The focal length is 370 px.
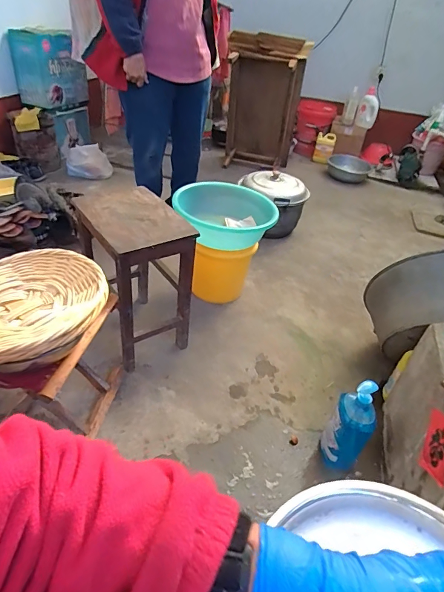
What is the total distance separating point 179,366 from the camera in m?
1.179

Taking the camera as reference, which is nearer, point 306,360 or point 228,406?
point 228,406

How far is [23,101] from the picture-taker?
2.120 meters

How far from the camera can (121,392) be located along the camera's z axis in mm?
1086

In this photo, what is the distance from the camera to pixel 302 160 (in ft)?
9.012

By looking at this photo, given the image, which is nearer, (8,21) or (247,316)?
(247,316)

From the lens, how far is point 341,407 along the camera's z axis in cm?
90.8

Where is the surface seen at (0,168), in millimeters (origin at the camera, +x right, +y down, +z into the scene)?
(-1106, -637, 1846)

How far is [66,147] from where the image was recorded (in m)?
2.338

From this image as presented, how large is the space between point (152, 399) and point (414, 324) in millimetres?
765

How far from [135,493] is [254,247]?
1115 millimetres

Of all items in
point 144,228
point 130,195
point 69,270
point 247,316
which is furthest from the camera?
point 247,316

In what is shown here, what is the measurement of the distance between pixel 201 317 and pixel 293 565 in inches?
44.18

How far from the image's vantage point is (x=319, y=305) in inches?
59.58

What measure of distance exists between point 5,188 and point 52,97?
85.2 centimetres

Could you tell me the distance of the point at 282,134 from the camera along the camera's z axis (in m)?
2.474

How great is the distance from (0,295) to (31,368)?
158mm

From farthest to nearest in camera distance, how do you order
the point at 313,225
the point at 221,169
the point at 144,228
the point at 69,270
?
the point at 221,169, the point at 313,225, the point at 144,228, the point at 69,270

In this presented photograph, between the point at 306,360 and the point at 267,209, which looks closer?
the point at 306,360

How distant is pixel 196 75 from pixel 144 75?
20.2 centimetres

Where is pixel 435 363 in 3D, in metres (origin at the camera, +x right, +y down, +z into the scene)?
(0.487, 0.154, 0.843)

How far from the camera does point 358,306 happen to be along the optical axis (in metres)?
1.565

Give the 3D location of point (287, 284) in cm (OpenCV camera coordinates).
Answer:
(27.8, -5.0, 158.0)
